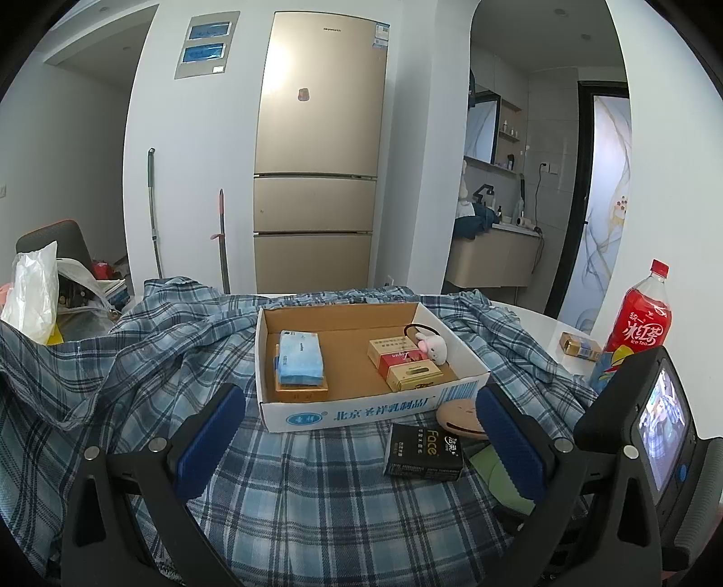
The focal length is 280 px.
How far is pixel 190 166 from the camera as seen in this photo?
4.026ft

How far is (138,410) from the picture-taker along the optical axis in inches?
7.59

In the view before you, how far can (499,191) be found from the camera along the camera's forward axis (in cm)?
185.5

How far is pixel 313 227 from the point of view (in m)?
1.14

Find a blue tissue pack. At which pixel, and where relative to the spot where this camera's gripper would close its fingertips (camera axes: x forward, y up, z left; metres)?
(299, 359), offset (0.127, -0.018, 0.059)

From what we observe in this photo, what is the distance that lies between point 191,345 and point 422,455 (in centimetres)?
28.6

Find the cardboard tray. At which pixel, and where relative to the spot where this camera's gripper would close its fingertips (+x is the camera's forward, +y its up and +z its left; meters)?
(362, 411), offset (0.107, -0.062, -0.001)

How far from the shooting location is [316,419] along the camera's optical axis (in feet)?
0.74

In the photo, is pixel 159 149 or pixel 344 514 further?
pixel 159 149

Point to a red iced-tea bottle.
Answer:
[644, 323]

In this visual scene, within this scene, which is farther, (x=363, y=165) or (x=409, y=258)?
(x=409, y=258)

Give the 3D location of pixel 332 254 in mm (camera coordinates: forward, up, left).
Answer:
(1210, 222, 127)

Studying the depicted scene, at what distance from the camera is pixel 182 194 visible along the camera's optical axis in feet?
4.20

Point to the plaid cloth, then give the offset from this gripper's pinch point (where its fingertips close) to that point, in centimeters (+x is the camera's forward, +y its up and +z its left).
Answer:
(316, 497), offset (4.4, -11.4, 3.4)

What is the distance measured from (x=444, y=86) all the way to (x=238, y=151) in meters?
1.17

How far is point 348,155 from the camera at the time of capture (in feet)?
3.40

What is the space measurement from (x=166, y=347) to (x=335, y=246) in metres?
0.97

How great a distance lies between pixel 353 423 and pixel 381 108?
1.20 meters

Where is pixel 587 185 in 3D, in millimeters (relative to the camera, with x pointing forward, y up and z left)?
(1324, 831, -1576)

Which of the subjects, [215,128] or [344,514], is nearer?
[344,514]

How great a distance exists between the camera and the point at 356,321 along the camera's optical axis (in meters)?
0.41

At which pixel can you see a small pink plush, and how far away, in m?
(433, 347), 0.333 m
